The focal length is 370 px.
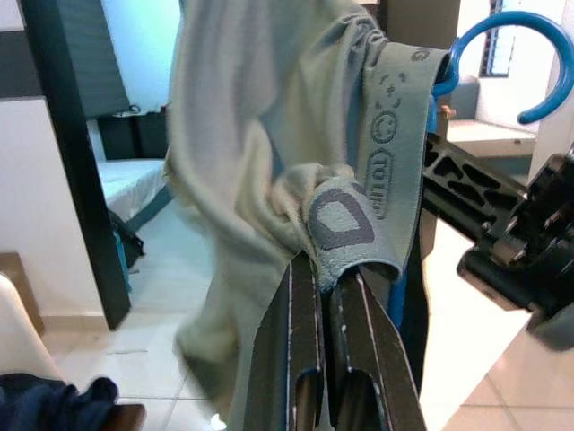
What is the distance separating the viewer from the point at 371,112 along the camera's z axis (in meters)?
0.155

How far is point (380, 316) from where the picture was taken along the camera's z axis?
0.075 meters

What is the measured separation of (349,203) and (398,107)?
0.229 ft

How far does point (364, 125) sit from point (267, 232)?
74mm

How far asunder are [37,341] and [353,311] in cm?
73.6

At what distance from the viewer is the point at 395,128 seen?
0.147 m

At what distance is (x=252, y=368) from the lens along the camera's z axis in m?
0.071

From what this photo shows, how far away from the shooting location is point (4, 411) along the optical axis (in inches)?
15.14

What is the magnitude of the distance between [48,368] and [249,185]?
0.666 metres

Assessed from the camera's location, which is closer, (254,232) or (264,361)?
(264,361)

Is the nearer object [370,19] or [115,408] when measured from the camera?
[370,19]

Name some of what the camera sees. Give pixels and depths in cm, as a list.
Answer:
- grey garment [269, 135]: 16.0 cm

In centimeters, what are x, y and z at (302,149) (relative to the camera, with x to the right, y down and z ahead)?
(0.5, -2.8, 16.0)

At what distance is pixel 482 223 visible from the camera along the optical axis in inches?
6.28

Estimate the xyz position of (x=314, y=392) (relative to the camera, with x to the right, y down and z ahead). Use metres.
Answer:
(0.004, 0.031, 0.064)

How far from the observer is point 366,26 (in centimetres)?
16.4

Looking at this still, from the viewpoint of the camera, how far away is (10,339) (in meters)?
0.615
